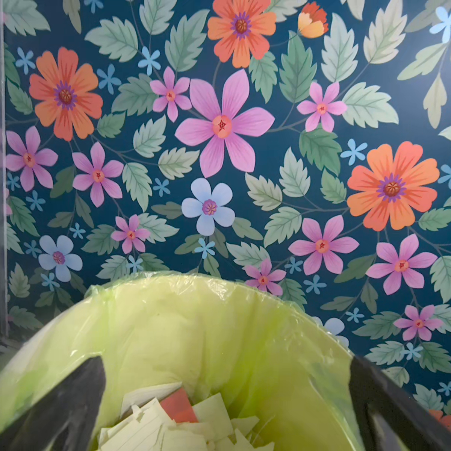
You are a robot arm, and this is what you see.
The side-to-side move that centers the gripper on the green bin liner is 4 centimeters left.
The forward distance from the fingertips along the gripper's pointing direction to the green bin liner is 15 centimeters.
